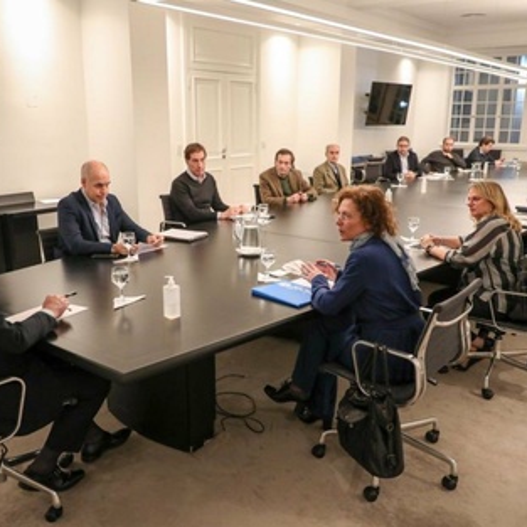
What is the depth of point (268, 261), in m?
2.668
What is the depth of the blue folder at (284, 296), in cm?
243.6
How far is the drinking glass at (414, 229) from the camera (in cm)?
348.6
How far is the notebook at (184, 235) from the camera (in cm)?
362.5
